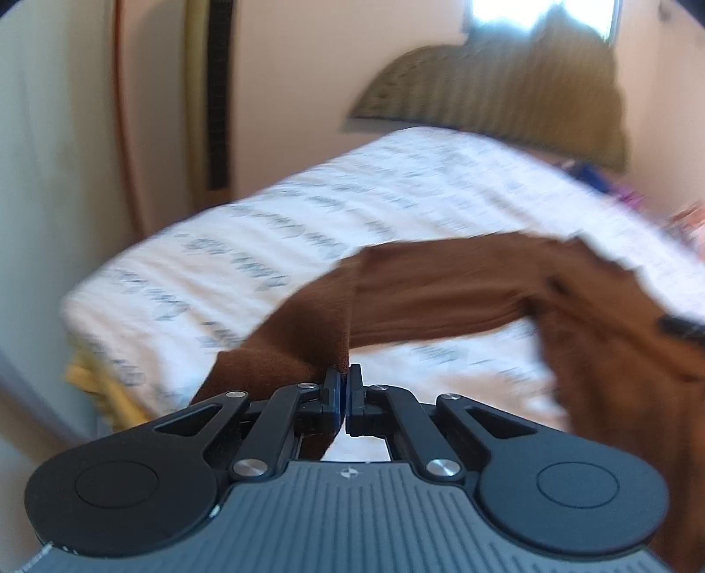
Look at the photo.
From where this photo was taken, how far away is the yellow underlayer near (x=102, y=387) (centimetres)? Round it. 19 centimetres
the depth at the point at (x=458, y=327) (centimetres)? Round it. 27 centimetres
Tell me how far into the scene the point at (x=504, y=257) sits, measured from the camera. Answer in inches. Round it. 14 inches
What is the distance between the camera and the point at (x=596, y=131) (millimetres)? 1272 millimetres
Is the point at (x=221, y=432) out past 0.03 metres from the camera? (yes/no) Yes
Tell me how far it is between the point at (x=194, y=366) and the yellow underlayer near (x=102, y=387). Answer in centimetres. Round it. 9 centimetres
